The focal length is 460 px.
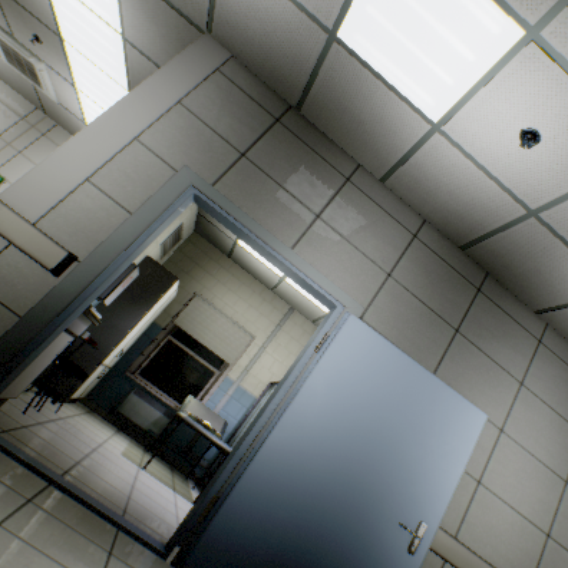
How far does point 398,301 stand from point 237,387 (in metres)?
5.09

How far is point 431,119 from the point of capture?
322 centimetres

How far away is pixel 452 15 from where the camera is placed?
2.49 metres

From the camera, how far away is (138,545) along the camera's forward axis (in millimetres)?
3109

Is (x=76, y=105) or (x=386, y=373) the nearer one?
(x=386, y=373)

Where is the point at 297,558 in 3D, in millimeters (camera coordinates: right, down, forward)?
(119, 1825, 3201)

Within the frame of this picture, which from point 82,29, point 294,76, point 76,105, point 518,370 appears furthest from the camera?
point 76,105

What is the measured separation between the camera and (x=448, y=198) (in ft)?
12.3

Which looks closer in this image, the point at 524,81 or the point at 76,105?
the point at 524,81

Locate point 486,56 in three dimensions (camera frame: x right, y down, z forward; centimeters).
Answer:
(123, -138, 255)

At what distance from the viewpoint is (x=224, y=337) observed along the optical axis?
850cm

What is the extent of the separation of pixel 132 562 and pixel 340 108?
339cm

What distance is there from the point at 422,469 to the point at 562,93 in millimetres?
2796

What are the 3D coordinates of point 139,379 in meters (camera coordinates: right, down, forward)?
(-2.32, 1.56, 8.23)

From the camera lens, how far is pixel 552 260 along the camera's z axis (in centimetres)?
352

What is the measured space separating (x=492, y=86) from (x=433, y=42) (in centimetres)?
47

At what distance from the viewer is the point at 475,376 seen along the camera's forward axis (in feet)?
13.0

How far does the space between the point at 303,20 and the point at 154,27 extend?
193 centimetres

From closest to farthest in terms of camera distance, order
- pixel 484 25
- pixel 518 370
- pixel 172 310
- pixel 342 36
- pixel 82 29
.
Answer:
pixel 484 25
pixel 342 36
pixel 518 370
pixel 82 29
pixel 172 310

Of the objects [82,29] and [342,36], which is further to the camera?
[82,29]

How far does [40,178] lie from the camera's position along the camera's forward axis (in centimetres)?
350

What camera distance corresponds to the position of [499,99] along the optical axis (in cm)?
271

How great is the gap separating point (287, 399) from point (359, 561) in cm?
120
